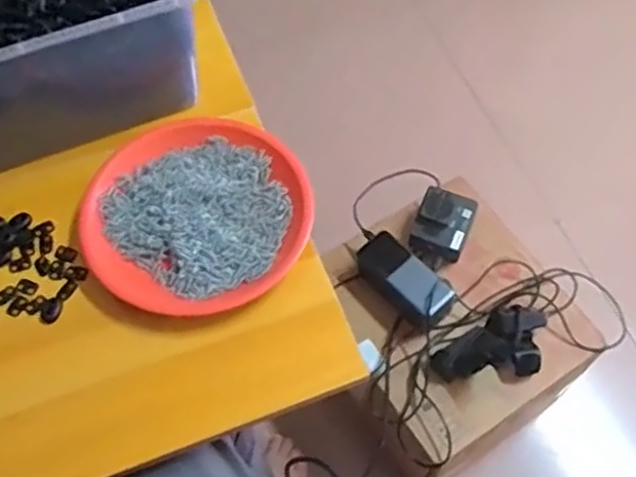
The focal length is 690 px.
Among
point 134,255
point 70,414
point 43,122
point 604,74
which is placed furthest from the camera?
point 604,74

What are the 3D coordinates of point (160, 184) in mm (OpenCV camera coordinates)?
(-136, -46, 625)

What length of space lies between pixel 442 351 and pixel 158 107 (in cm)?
41.8

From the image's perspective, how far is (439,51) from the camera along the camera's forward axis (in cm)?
148.5

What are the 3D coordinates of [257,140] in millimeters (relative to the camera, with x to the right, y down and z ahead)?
(-52, -88, 642)

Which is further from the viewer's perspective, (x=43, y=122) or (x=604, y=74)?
(x=604, y=74)

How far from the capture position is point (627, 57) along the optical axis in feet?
4.546

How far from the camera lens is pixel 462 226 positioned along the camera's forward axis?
0.877 meters

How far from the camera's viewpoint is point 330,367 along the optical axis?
0.556 m

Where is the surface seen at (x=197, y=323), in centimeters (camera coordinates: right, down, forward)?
(-9.7, 7.2, 57.1)

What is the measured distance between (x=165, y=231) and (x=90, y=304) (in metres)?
0.087

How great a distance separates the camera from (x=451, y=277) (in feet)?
2.948

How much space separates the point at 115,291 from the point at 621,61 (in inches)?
46.87

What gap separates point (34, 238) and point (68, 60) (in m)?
0.155

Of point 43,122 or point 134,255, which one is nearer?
point 134,255

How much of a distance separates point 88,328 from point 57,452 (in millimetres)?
102

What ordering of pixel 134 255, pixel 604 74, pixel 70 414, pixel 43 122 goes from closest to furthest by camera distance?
pixel 70 414, pixel 134 255, pixel 43 122, pixel 604 74

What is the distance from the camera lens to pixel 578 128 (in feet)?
4.353

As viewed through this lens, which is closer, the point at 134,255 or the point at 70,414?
the point at 70,414

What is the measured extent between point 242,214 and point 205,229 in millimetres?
35

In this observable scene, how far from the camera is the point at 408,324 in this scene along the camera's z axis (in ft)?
2.813

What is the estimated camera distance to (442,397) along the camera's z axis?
0.808 m

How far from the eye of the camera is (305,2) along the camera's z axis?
155.9 centimetres
